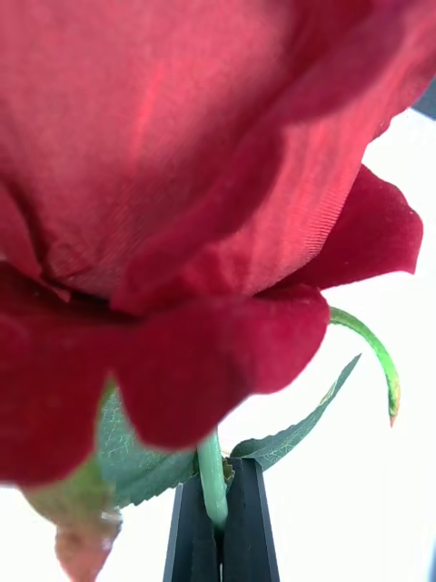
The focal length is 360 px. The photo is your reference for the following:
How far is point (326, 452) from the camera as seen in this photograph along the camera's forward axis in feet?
1.309

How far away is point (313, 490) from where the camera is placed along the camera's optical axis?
39.9cm

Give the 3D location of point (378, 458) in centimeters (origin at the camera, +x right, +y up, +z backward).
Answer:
(20.5, -20.7, -44.0)

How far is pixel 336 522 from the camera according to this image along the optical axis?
0.423m

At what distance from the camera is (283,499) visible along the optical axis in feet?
1.251

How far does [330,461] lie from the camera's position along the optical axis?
40.3 cm

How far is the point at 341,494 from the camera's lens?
42.0 cm

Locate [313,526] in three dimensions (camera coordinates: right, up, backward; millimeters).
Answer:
(116, -270, -406)

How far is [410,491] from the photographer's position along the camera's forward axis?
48.0cm

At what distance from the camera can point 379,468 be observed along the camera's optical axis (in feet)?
1.456

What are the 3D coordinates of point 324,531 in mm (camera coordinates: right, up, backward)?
(131, -281, -415)

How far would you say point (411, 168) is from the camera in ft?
1.294
